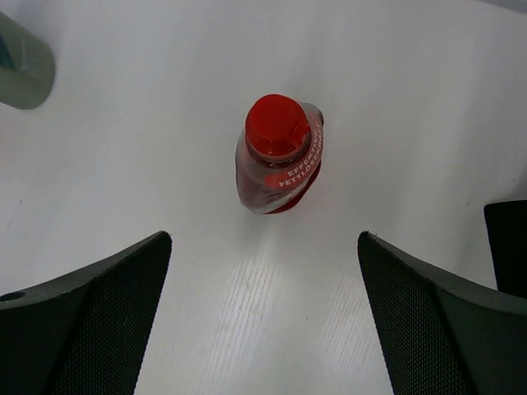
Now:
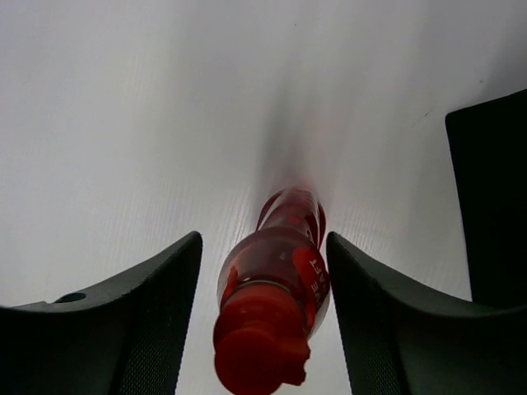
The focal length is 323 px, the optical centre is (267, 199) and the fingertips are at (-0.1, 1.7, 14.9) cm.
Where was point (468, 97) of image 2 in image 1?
[503, 193]
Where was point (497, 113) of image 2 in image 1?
out of view
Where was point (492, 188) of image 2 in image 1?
out of view
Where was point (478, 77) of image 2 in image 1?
[512, 177]
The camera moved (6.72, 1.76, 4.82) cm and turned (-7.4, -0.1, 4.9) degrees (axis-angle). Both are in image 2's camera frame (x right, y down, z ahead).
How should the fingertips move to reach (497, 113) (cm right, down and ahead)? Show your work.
In image 1: out of view, so can't triangulate
Depth by eye ≈ 25.6 cm
Right of the camera ≈ 18.5 cm
Down from the camera ≈ -6.9 cm
Offset = (right, down, depth) - fingertips = (18.5, -6.9, 25.6) - (-0.1, 1.7, 14.9) = (18.6, -8.6, 10.7) cm
If I closed now, would that point be between the fingertips? no
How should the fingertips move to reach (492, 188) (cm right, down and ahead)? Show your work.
In image 1: out of view, so can't triangulate
Depth by eye ≈ 26.4 cm
Right of the camera ≈ 18.7 cm
Down from the camera ≈ -0.9 cm
Offset = (right, down, depth) - fingertips = (18.7, -0.9, 26.4) - (-0.1, 1.7, 14.9) = (18.8, -2.6, 11.5) cm
If I closed now, would that point be between the fingertips? no
